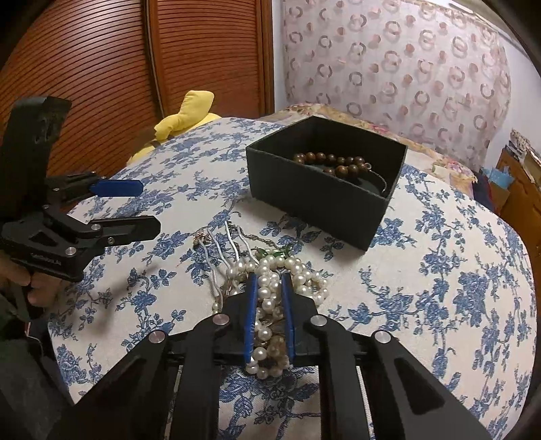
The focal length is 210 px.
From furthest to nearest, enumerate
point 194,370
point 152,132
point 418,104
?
point 418,104
point 152,132
point 194,370

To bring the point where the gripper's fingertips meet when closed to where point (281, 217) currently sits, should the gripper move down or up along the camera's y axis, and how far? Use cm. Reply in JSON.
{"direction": "up", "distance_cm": 4.7}

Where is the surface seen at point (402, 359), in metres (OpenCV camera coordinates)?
(0.045, 0.044, 0.049)

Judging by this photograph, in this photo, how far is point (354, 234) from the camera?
15.7cm

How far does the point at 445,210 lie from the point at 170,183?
14.13 inches

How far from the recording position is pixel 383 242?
6.61 inches

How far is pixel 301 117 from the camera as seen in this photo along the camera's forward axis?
1114 mm

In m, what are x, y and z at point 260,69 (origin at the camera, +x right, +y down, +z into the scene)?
(-0.059, -1.002, 1.035)

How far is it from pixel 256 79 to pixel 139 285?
1333 mm

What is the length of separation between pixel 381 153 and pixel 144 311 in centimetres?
28.4

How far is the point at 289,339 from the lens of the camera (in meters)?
0.067

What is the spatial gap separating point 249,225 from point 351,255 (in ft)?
0.308

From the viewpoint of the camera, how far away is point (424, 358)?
9.5 cm

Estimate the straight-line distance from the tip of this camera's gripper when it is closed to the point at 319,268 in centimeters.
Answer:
4.7

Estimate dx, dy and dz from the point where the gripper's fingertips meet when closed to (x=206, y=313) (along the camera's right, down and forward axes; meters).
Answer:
(-0.046, 0.024, 0.005)

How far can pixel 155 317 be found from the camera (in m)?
0.130

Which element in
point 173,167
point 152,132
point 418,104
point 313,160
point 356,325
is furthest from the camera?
point 418,104

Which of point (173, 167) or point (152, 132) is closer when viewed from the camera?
point (173, 167)

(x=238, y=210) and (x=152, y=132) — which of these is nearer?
(x=238, y=210)

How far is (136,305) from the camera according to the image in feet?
0.448

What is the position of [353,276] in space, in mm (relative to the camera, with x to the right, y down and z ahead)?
(65, 37, 149)

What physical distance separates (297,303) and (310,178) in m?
0.097

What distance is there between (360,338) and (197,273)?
0.423 ft

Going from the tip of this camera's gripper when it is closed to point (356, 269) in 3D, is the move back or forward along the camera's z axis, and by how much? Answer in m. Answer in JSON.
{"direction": "forward", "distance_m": 0.023}

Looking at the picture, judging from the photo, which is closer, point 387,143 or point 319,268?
point 319,268

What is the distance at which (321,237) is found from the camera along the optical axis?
0.176 m

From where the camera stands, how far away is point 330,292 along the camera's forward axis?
5.58 inches
